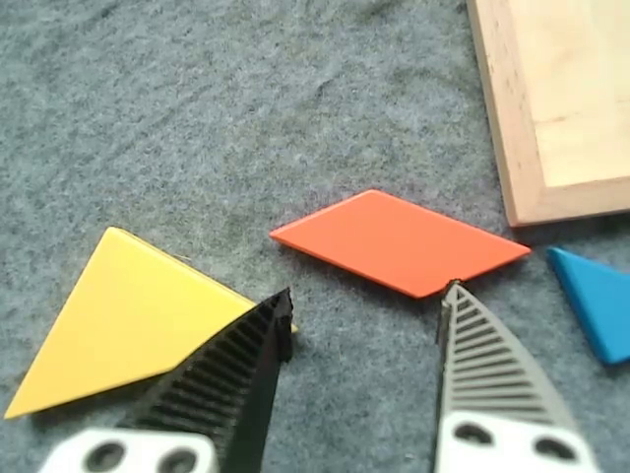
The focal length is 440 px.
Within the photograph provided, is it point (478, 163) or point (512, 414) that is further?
point (478, 163)

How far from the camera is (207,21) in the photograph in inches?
5.99

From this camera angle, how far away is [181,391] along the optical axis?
0.089m

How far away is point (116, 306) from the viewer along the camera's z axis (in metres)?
0.134

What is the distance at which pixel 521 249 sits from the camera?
12.4 cm

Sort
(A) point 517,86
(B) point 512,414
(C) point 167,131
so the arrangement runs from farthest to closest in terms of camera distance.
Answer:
(C) point 167,131
(A) point 517,86
(B) point 512,414

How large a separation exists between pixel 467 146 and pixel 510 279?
0.042 meters

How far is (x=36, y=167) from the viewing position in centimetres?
15.4

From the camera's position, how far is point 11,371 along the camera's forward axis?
0.481 ft

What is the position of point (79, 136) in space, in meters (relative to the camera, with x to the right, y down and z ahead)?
(-0.081, -0.034, 0.153)

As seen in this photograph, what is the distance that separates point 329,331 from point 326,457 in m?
0.036

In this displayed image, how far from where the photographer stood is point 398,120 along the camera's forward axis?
141 millimetres

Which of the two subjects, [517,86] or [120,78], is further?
[120,78]

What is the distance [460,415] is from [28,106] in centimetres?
16.8

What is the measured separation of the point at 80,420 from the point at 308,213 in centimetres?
9.8

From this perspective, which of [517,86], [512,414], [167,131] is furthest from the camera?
[167,131]

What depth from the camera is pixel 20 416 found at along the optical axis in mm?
144

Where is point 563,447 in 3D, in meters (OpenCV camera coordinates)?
(0.038, 0.032, 0.067)

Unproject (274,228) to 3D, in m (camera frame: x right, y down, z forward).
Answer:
(-0.013, -0.002, 0.141)

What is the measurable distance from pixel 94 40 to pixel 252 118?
65mm

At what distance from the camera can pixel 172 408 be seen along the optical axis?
0.085m

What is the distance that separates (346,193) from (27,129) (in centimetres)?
11.5
